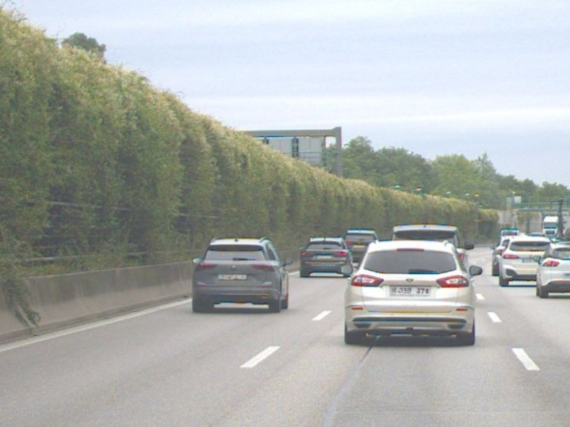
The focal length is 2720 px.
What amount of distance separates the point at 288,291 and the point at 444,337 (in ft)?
50.2

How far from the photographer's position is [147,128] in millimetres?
58789

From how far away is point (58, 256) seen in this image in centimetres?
4666

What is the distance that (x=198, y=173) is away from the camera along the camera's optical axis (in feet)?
219

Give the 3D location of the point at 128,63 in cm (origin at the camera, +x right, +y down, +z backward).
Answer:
(-317, -302, -5566)

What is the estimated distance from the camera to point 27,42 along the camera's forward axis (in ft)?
139

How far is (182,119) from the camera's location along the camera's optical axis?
63750 millimetres

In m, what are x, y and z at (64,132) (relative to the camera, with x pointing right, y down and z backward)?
(-3.68, -1.34, -45.76)

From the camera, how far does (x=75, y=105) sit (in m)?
47.0

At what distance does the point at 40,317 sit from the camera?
3986cm

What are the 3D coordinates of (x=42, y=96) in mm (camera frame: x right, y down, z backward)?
(-3788, -1824, -42905)

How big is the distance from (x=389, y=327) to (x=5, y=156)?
6.82 metres

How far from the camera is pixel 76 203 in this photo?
4715 cm

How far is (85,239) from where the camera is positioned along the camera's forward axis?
5044cm

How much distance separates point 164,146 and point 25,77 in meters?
19.0

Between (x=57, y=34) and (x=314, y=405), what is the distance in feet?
73.1
